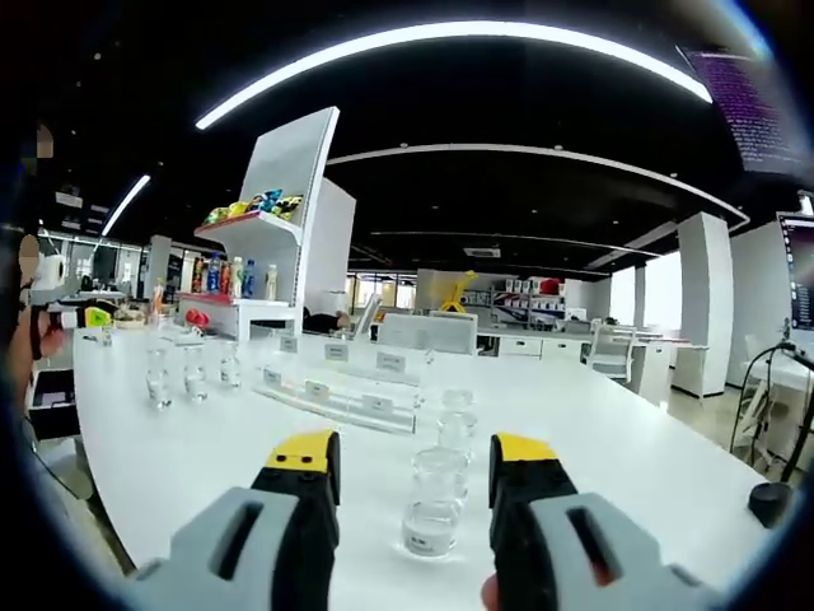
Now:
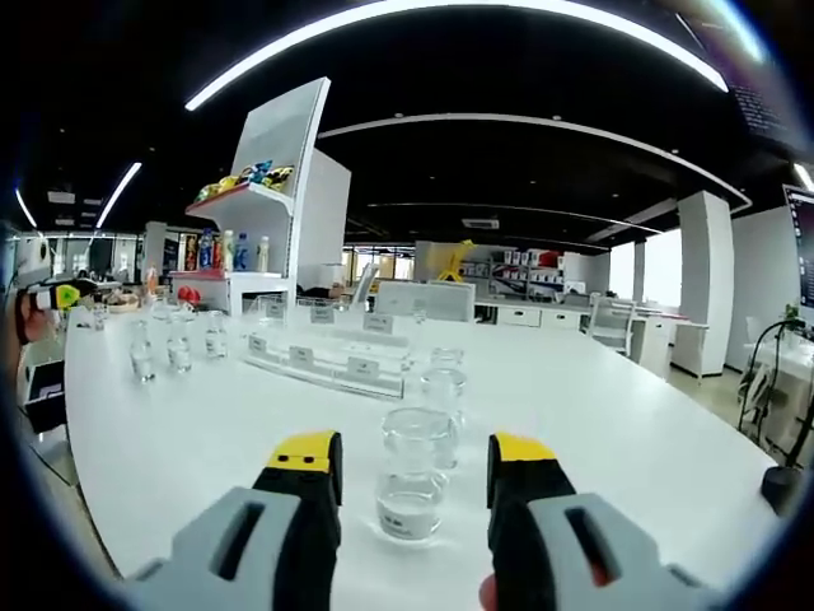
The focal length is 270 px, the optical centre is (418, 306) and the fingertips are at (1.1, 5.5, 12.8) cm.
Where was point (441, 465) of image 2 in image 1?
[458, 494]
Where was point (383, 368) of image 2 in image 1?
[396, 405]
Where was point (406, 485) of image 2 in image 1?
[428, 511]
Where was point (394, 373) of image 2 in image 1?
[407, 409]
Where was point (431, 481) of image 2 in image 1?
[451, 508]
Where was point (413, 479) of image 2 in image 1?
[434, 506]
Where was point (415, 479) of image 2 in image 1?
[435, 506]
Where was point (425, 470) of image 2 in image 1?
[445, 499]
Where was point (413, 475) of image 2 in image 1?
[434, 503]
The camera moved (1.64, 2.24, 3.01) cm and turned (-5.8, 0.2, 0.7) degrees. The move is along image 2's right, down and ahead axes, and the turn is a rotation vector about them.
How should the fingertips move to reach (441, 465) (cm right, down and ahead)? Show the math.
Match in image 1: (458, 494)
Lens distortion: too large to triangulate
Depth by eye ≈ 20.4 cm
Right of the camera ≈ 2.1 cm
Down from the camera ≈ 13.8 cm
From the fingertips = (right, down, depth) − fingertips = (2.1, 13.8, 20.4) − (1.1, 5.5, 12.8) = (1.0, 8.3, 7.6) cm
Between the fingers? no
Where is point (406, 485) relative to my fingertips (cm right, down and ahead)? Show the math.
Match in image 1: (428, 511)
Lens distortion: too large to triangulate
Depth by eye ≈ 13.3 cm
Right of the camera ≈ -0.7 cm
Down from the camera ≈ 10.5 cm
From the fingertips = (right, down, depth) − fingertips = (-0.7, 10.5, 13.3) − (1.1, 5.5, 12.8) = (-1.8, 5.0, 0.5) cm
Between the fingers? no
